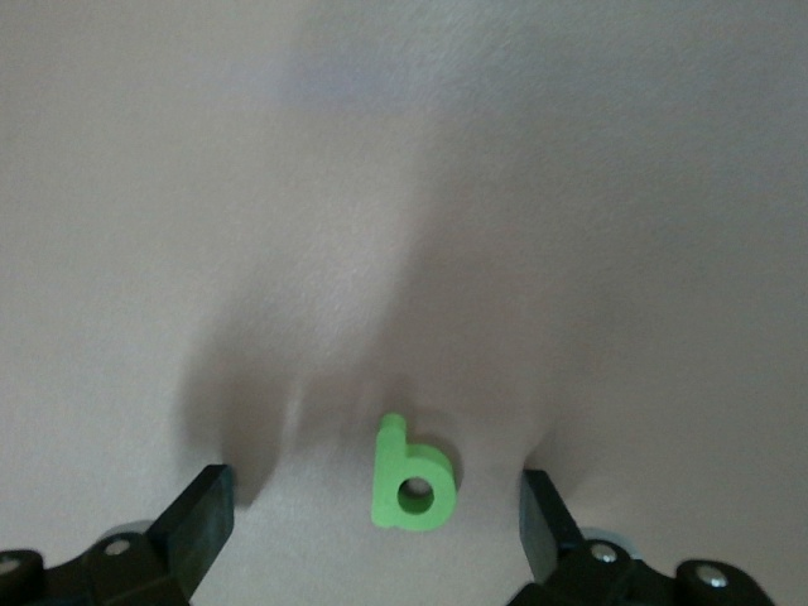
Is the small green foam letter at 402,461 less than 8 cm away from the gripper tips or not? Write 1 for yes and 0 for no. 1
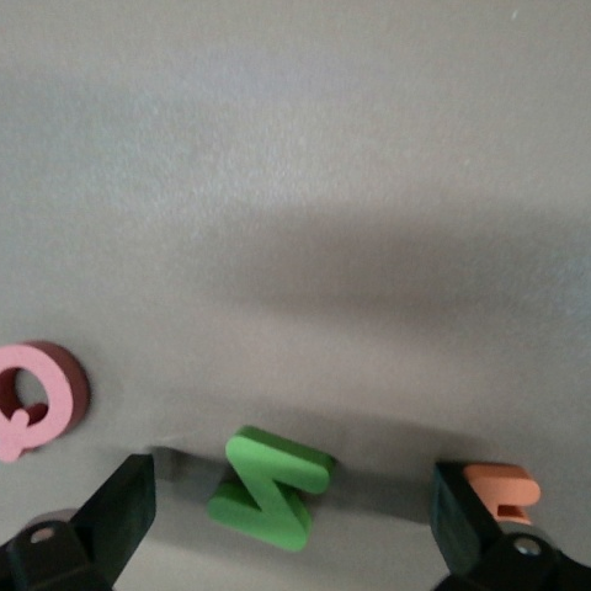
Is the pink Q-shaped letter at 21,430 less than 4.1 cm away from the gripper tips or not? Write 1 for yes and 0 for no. 0
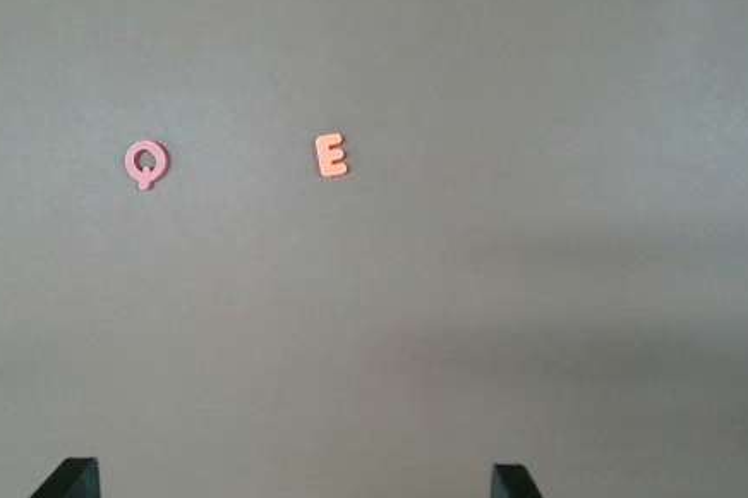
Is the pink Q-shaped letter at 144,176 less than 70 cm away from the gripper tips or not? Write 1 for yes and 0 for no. 1
